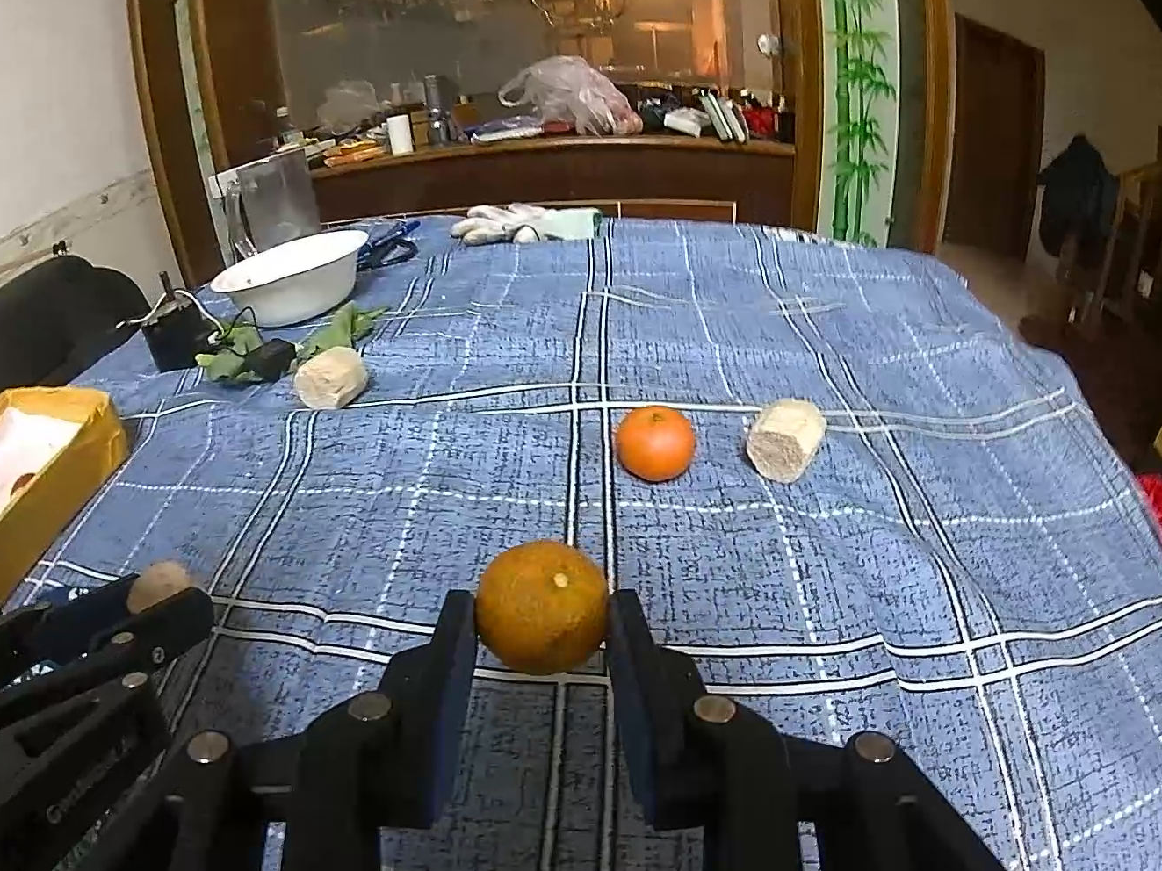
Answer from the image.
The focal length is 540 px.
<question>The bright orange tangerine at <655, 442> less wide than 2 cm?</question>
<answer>no</answer>
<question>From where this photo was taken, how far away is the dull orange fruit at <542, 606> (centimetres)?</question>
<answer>11.0 cm from the camera.</answer>
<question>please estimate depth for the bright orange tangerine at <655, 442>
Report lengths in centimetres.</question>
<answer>About 22.3 cm from the camera.</answer>
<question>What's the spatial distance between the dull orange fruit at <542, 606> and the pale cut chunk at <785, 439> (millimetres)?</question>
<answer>It comes to 154 mm.</answer>
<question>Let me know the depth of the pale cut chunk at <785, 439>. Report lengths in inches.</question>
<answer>Depth: 8.4 in.</answer>
